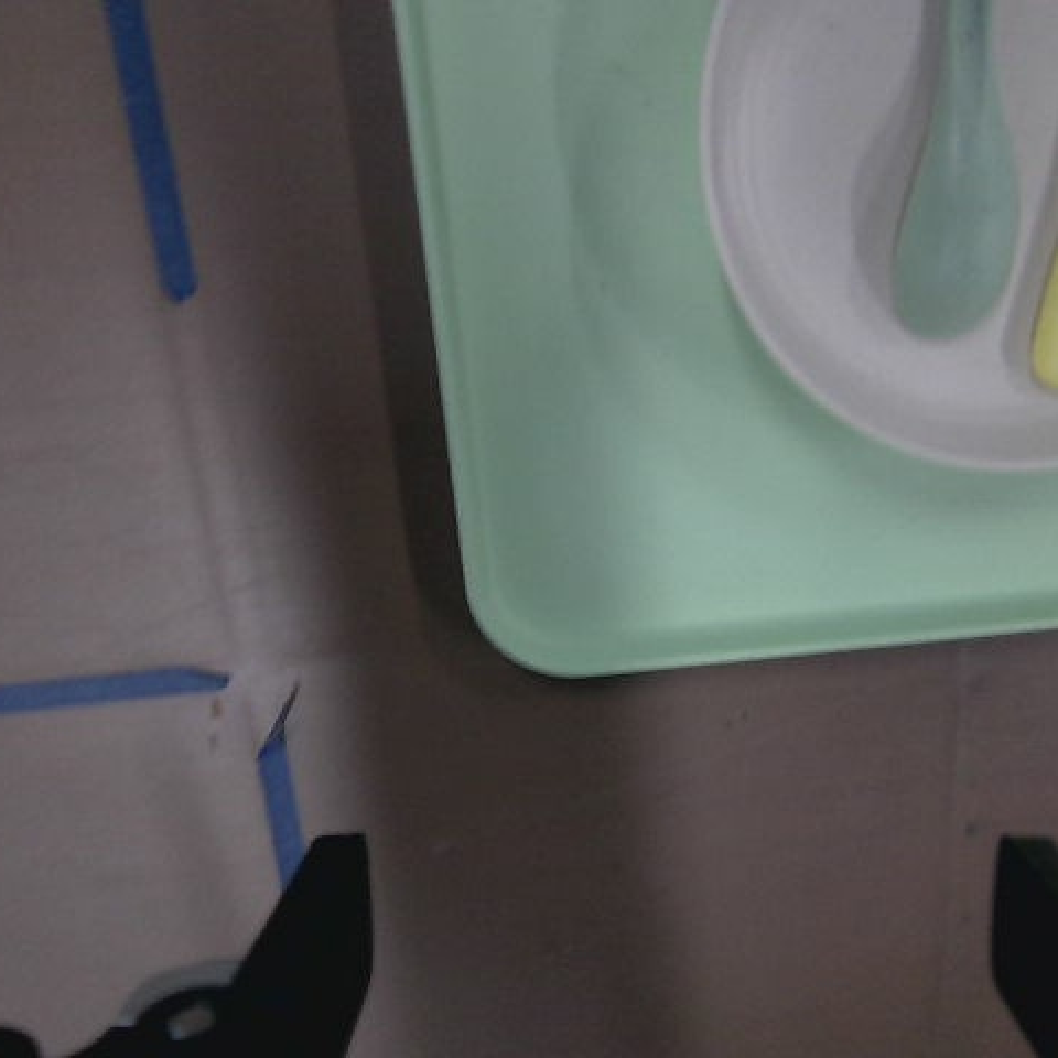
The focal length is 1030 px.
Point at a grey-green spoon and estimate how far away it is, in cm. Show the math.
Pixel: (953, 263)
Endpoints: (937, 339), (993, 62)
Span in pixels = sqrt((993 - 937)**2 + (339 - 62)**2) = 283 px
True span ~ 8.4 cm
Depth = focal length * true span / span in pixels = 1030 * 8.4 / 283 = 30.6 cm
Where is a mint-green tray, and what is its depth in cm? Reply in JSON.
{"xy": [664, 508], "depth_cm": 34.1}
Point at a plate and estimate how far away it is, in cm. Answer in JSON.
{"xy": [816, 89], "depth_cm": 30.8}
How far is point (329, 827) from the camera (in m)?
0.36
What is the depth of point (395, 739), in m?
0.35
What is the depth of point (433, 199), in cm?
30.3
